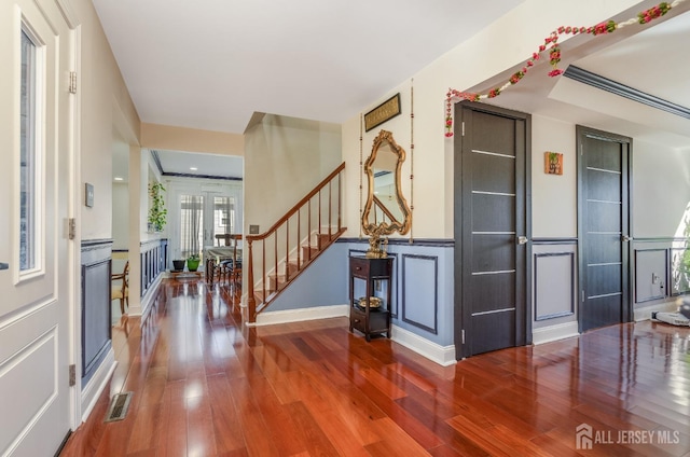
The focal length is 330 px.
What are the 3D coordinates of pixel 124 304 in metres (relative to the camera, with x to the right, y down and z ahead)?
(-2.96, 1.02, 4.37)

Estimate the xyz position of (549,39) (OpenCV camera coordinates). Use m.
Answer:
(1.21, -1.12, 1.93)

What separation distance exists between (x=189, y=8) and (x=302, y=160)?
2770 millimetres

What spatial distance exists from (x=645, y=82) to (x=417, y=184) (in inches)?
89.0

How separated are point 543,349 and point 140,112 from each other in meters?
5.19

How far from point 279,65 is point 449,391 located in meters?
2.94

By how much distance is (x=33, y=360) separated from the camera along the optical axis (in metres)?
1.40

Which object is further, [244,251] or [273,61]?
[244,251]

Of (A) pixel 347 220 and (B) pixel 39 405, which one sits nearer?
(B) pixel 39 405

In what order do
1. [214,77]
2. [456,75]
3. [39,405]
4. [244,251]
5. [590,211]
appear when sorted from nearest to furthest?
[39,405] < [456,75] < [214,77] < [590,211] < [244,251]

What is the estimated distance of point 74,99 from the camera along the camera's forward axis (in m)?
1.85

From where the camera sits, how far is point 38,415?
4.64ft

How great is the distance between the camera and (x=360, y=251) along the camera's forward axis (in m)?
4.02

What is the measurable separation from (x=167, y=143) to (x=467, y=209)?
4.06 meters

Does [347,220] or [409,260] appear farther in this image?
[347,220]

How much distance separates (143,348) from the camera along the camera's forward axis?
3.03 meters

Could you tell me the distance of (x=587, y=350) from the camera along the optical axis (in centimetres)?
301

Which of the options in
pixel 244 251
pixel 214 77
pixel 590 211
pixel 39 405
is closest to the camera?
pixel 39 405

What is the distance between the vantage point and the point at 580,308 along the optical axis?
11.6 ft

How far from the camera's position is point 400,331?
10.7 feet

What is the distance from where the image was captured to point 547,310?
10.9 feet

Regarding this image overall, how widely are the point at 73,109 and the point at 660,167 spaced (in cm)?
627

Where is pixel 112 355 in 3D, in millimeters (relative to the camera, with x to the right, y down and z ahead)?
(-1881, 1025, 2637)
